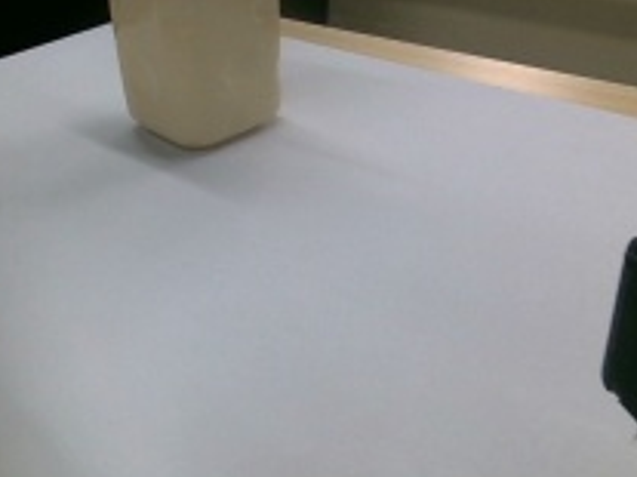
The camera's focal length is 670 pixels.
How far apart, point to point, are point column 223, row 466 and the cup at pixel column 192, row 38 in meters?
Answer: 0.236
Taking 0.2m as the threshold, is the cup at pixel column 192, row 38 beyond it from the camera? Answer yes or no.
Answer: Yes.
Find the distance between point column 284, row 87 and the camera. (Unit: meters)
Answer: 0.484
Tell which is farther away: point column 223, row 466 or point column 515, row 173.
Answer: point column 515, row 173
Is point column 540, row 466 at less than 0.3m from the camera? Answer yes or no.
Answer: Yes.
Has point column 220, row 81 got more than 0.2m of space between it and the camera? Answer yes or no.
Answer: Yes.
